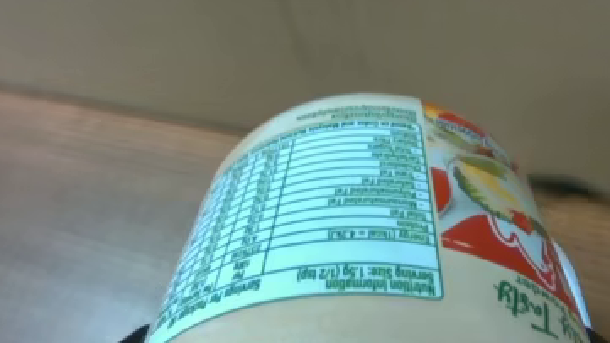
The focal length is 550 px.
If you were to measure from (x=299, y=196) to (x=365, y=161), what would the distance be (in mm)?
11

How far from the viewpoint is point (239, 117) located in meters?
0.288

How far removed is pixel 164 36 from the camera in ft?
0.807

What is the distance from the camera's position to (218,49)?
0.241 metres

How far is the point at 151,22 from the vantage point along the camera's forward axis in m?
0.240

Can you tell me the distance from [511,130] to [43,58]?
247 millimetres

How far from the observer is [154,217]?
0.946 ft

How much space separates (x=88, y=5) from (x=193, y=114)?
0.079 m

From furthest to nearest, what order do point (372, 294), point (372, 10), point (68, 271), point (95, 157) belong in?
point (95, 157), point (68, 271), point (372, 10), point (372, 294)

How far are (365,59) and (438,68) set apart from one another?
0.093 feet

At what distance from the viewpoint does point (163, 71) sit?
0.901 ft

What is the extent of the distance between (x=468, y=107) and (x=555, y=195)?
0.067 m

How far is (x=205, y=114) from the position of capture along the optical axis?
30.0cm

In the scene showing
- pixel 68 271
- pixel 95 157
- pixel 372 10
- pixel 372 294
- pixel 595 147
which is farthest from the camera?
pixel 95 157

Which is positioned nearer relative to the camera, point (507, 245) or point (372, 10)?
point (507, 245)

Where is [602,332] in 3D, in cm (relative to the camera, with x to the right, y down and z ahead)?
(11.9, 6.4, 20.8)

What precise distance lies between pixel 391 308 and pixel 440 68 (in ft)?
0.504

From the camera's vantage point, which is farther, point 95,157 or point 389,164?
point 95,157

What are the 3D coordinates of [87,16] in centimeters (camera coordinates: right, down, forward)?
(-9.6, -7.0, 25.4)

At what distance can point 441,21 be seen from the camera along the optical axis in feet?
0.575

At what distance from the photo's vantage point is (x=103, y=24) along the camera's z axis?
25.6 cm

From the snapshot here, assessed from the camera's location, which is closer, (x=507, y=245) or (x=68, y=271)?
(x=507, y=245)

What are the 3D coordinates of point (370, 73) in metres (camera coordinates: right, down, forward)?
(0.027, -0.039, 0.216)
